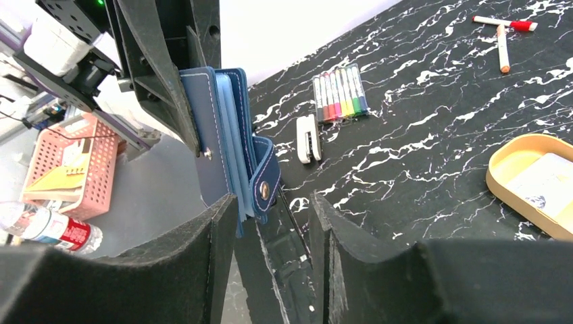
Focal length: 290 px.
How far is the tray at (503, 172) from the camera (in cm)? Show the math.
Real span ≈ 12.1 cm
Opposite edges: (529, 133), (529, 220)
Span in pixels = 220 - 133 = 87 px
Depth = focal length * real span / span in pixels = 290 * 12.1 / 87 = 40.3 cm
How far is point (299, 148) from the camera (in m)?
0.557
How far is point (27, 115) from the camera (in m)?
1.039
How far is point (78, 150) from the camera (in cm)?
80.9
